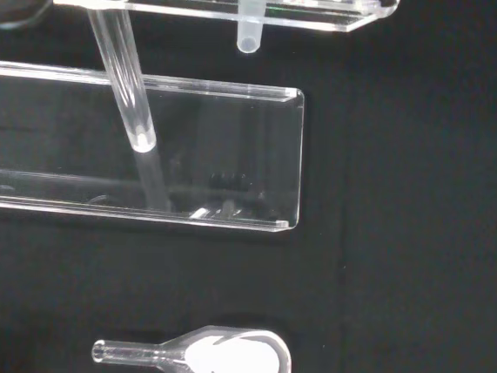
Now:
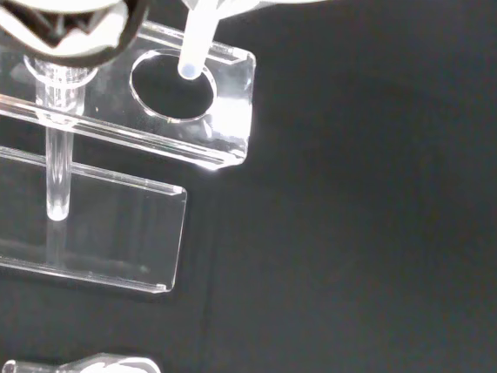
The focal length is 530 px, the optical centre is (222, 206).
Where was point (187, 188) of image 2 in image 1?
[303, 90]
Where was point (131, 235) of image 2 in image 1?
[237, 164]
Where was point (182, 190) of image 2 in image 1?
[297, 92]
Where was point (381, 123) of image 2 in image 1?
out of view
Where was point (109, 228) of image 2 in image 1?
[207, 158]
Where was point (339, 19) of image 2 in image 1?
out of view
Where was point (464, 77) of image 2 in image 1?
out of view
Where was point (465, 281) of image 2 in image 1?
out of view
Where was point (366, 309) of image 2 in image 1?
out of view
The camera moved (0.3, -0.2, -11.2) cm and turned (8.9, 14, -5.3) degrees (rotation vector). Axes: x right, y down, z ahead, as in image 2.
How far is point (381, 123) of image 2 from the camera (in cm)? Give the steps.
Match in image 1: out of view, so can't triangulate
Depth by eye ≈ 58.5 cm
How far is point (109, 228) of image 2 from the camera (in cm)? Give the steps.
Match in image 1: (207, 158)
Lens distortion: small
Corrected for the turn = (207, 158) rotated by (-8.9, -14, 5.3) degrees = (75, 233)
Shift in x = 75 − 109 = -34 px
Pixels from centre = 75 − 222 = -147 px
Depth = (focal length × move right − pixels from centre × move ahead) ÷ shift = (530 × 0.3 − (-147) × (-11.2)) ÷ (-34) = (159 − 1646.4) ÷ (-34) = -1487.4 ÷ (-34) = 43.7 cm
